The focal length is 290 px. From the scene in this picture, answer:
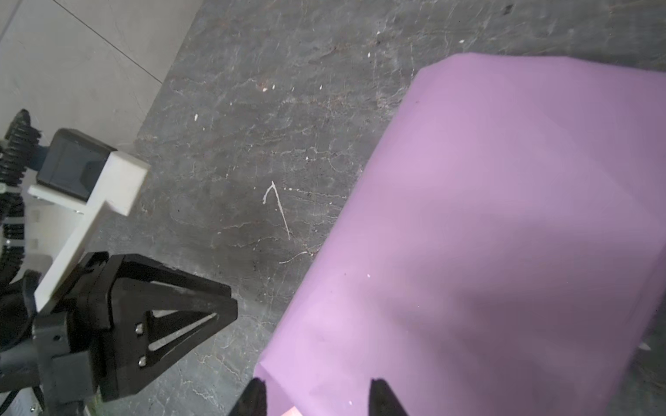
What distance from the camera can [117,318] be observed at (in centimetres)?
16.2

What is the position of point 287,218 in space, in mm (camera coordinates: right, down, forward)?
(-47, 10, 294)

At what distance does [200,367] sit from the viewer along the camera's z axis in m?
0.29

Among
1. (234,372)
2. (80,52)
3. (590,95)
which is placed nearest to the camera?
(590,95)

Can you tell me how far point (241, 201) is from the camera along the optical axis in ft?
1.09

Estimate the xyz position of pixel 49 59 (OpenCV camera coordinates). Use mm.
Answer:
(-449, -221, 454)

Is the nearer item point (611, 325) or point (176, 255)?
point (611, 325)

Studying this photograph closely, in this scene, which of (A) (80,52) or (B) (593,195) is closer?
(B) (593,195)

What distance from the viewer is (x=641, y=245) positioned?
0.11m

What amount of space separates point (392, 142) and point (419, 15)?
0.617 feet

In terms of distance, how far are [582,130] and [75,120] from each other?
674 mm

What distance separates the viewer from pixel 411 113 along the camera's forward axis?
0.570 feet

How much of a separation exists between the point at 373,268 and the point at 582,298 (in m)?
0.09

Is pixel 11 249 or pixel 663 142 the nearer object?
pixel 663 142

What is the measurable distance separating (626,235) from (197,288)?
0.787 feet

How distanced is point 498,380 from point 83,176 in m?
0.22

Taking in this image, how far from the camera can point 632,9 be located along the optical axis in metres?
0.21

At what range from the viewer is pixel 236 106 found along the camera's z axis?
1.283 ft

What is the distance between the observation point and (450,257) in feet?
0.46

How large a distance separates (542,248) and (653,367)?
102mm

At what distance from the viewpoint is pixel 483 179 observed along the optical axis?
14.4 cm

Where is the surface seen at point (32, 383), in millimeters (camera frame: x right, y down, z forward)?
(-164, 90, 147)

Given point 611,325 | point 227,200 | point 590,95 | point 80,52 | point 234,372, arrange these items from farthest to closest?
point 80,52, point 227,200, point 234,372, point 590,95, point 611,325
